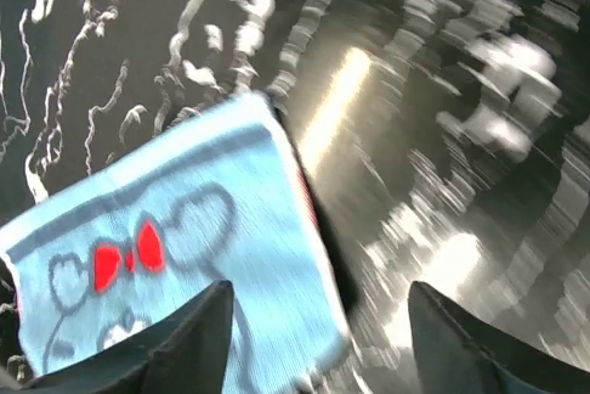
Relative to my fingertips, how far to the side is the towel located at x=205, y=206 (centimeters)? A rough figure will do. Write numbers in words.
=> left by six centimetres
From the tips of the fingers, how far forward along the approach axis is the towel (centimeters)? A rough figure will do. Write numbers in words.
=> nine centimetres
